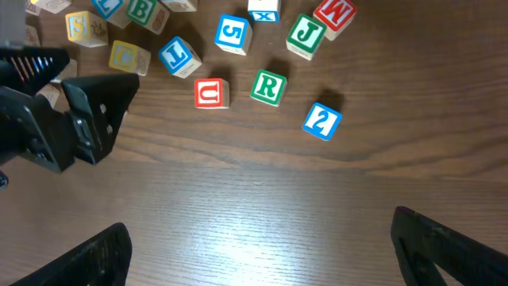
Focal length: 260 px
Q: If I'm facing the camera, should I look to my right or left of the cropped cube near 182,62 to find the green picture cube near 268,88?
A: left
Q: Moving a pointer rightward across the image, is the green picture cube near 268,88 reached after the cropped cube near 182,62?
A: yes
